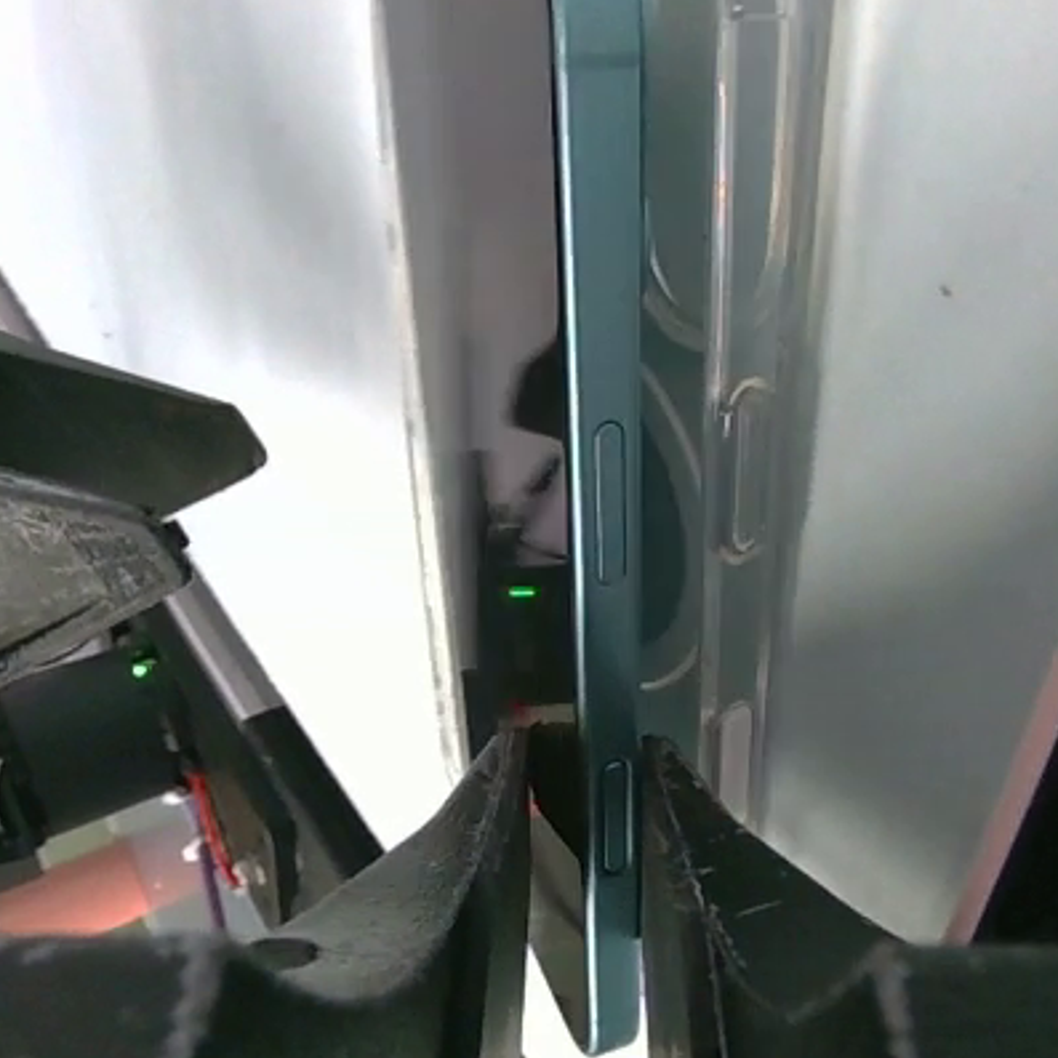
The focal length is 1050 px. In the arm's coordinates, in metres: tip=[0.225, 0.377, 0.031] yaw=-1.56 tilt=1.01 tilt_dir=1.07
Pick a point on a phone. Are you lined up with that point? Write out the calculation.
Phone: at (598, 470)
Spot straight below the gripper: (663, 722)
Offset right in the image ≈ 0.012 m (as if seen from straight overhead; perspective puts the point's pixel left of the landing spot)
Offset up in the image ≈ 0.046 m
Image right, in the arm's axes = (cos(yaw), sin(yaw)) = (cos(-1.56), sin(-1.56)) = (0.011, -1.000)
Image up, in the arm's axes = (-sin(yaw), cos(yaw)) = (1.000, 0.011)
Move = offset right × image right + offset up × image up = 0.012 × (0.011, -1.000) + 0.046 × (1.000, 0.011) = (0.046, -0.011) m
Target = tip + move = (0.225, 0.377) + (0.046, -0.011) = (0.271, 0.366) m
Length of the move = √(0.046² + (-0.011)²) = 0.047 m
Lined up (within 0.02 m)? 0.047 ≥ 0.02, so no
